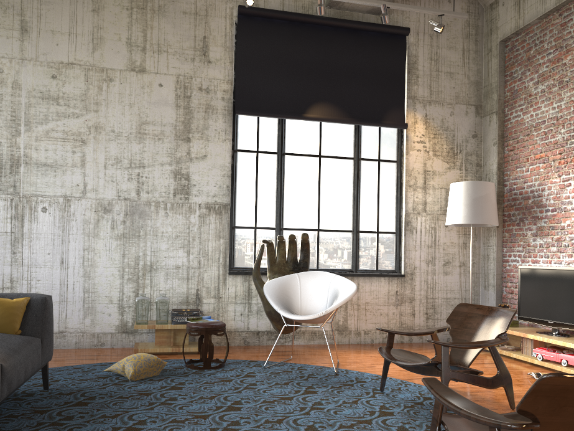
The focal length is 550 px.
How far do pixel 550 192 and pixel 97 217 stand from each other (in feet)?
18.7

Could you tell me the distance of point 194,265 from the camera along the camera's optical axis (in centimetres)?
717

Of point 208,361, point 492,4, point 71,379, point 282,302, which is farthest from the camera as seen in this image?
point 492,4

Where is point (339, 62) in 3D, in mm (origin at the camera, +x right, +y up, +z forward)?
(731, 2129, 7799)

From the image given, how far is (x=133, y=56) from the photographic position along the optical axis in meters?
7.17

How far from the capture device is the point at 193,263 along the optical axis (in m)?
7.16

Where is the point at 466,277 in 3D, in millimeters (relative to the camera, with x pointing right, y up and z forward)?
(2654, -914, 8064)

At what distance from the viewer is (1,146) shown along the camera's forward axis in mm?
6739

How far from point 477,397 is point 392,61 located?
4.98 meters

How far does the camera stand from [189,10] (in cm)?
738

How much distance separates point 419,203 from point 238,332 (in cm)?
317

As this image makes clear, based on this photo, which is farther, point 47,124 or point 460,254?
point 460,254

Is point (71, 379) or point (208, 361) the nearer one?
point (71, 379)

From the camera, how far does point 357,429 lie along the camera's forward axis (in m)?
3.75

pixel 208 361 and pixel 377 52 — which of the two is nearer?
pixel 208 361

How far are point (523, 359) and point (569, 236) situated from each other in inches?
61.4

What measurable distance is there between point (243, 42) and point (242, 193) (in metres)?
2.00

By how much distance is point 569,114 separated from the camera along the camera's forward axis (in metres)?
6.67

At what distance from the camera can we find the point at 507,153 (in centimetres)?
782

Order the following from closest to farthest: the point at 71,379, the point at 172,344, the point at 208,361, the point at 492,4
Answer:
the point at 71,379
the point at 208,361
the point at 172,344
the point at 492,4

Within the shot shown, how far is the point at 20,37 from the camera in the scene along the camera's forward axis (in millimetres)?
6879

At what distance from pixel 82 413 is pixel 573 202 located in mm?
5758

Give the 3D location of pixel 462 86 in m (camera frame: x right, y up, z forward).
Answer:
(2.61, 1.91, 8.25)
